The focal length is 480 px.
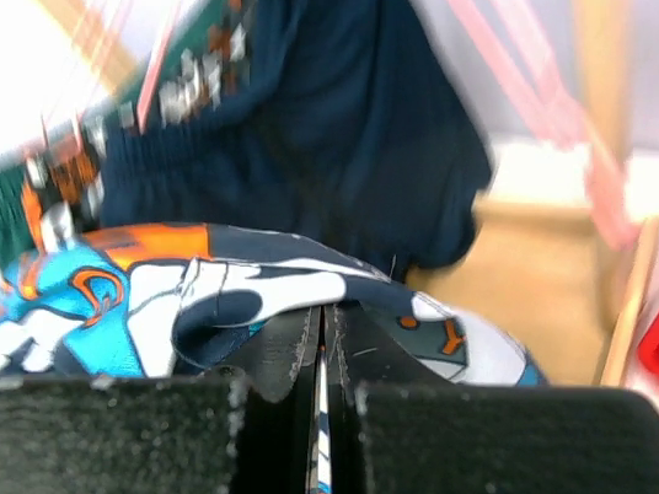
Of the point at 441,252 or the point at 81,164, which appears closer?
the point at 81,164

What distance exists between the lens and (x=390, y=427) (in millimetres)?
33

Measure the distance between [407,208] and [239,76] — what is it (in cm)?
26.5

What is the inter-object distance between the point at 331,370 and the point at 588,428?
0.209 feet

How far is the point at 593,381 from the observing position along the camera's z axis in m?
0.51

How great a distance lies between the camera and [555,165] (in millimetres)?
686

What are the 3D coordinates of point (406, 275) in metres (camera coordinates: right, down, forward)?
(0.102, 0.039, 0.642)

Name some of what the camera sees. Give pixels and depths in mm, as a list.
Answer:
- patterned shorts [232, 299]: 143 mm

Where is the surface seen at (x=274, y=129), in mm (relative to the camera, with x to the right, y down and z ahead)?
(-52, -112, 464)

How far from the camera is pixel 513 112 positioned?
0.66m

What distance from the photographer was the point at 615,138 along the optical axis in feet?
1.02

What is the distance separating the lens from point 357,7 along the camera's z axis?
0.50m

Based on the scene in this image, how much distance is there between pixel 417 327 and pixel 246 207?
0.34 meters

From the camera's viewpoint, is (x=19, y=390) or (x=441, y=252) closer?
(x=19, y=390)

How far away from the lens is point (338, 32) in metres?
0.49

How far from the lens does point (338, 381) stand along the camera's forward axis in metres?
0.09

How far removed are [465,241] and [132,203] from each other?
0.47 metres

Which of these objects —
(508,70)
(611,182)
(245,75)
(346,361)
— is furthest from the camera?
(508,70)
